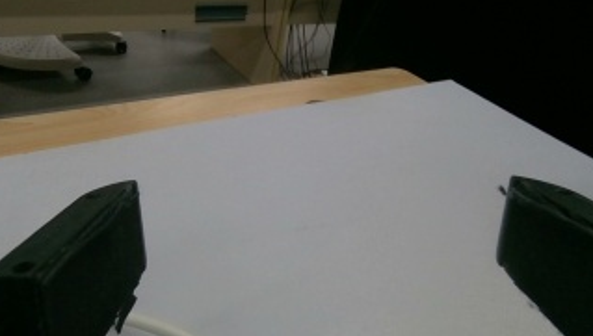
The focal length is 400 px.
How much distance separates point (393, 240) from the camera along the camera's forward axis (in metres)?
0.334

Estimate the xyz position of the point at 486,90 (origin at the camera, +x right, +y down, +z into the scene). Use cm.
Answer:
(47.8, -19.7, 103.9)

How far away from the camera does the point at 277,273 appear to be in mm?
282

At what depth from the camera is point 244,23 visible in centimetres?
154.6

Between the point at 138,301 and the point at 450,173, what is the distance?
1.089 ft

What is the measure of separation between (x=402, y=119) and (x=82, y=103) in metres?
1.332

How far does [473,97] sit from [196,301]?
1.749 feet

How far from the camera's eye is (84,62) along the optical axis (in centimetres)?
171.7

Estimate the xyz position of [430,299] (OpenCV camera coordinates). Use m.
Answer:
(0.095, 0.094, 0.290)

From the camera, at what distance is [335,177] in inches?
15.35

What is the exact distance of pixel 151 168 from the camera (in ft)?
1.141

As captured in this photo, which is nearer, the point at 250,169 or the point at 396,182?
the point at 250,169

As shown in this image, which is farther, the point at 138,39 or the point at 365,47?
the point at 138,39

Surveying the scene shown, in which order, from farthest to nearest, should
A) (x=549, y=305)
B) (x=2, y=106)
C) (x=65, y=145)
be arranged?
(x=2, y=106)
(x=65, y=145)
(x=549, y=305)

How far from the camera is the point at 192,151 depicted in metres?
0.379

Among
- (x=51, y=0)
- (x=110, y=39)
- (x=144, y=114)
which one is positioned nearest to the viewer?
(x=144, y=114)

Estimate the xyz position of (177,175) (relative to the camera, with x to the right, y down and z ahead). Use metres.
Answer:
(-0.104, 0.007, 0.347)

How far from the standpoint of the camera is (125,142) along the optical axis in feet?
1.220

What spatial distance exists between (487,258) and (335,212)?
13.0cm

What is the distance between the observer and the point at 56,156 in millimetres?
335

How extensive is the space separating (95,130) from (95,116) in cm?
3.1

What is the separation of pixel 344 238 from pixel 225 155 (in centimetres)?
14.0
